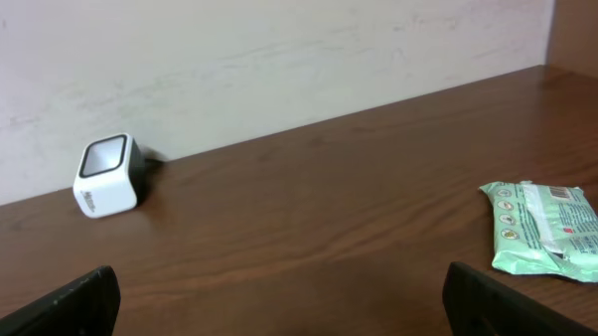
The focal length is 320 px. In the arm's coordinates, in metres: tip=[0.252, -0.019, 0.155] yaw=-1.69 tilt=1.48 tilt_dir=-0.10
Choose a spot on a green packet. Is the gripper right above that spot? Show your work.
Green packet: at (545, 220)
Going straight down, the gripper lands: below the picture
Gap right in the picture ~ 0.199 m
Gap up in the picture ~ 0.156 m
Picture right, in the arm's axes = (cos(yaw), sin(yaw)) = (cos(-1.69), sin(-1.69)) = (-0.119, -0.993)
Picture up, in the arm's axes = (-sin(yaw), cos(yaw)) = (0.993, -0.119)
Move = gap right * picture right + gap up * picture up = 0.199 * (-0.119, -0.993) + 0.156 * (0.993, -0.119) = (0.131, -0.216) m
New position = tip + move = (0.252, -0.019) + (0.131, -0.216) = (0.383, -0.235) m
Length of the move = sqrt(0.131**2 + (-0.216)**2) = 0.253 m
Lined up (within 0.02 m)? 0.253 >= 0.02, so no
